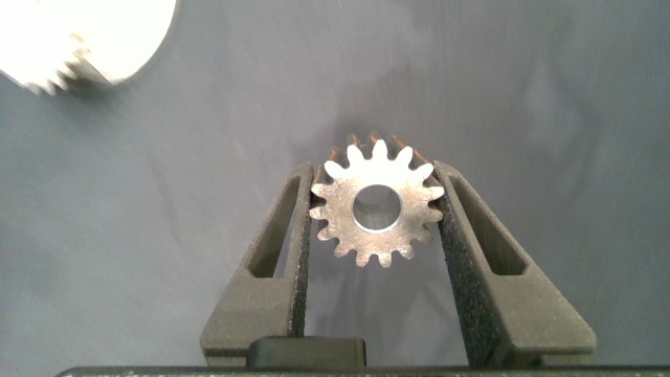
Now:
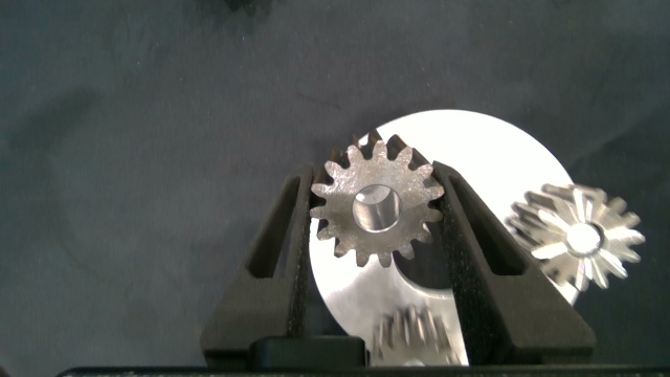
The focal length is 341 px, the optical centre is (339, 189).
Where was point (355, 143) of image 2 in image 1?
on the gripper
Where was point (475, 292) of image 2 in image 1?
on the gripper
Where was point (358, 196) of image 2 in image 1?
moved
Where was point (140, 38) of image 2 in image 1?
out of view
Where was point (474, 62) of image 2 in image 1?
out of view
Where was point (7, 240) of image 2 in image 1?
out of view
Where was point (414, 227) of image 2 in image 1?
moved
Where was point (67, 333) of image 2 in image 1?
out of view
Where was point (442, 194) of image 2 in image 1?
on the gripper
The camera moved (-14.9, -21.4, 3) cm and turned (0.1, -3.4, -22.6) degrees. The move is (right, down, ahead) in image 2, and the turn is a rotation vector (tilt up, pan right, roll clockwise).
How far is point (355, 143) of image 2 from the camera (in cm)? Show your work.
In image 1: it moves with the camera, so can't triangulate
Depth ≈ 10.4 cm
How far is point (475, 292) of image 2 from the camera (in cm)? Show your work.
In image 1: it moves with the camera, so can't triangulate
Depth ≈ 8.0 cm
